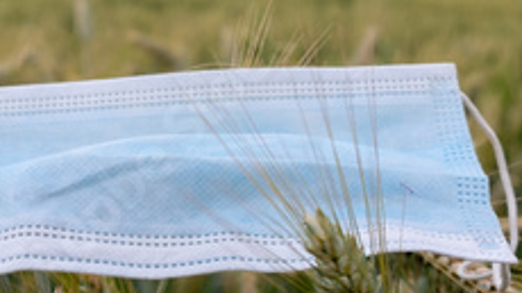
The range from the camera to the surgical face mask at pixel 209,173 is 12.5 in.
